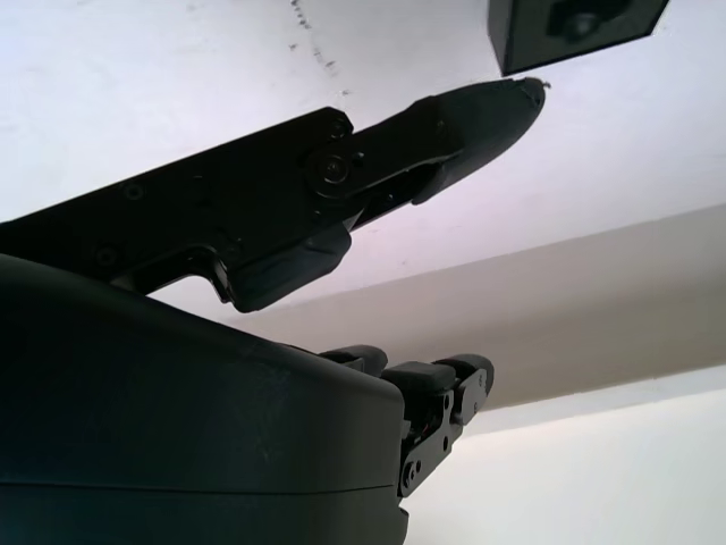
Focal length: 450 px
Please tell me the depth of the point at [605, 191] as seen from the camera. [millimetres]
619 millimetres
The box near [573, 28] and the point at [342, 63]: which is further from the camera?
the point at [342, 63]
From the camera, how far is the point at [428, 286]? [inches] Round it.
35 inches
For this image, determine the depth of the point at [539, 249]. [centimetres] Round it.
82 centimetres
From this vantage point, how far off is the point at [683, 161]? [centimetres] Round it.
57 centimetres
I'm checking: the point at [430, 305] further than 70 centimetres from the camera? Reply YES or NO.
YES
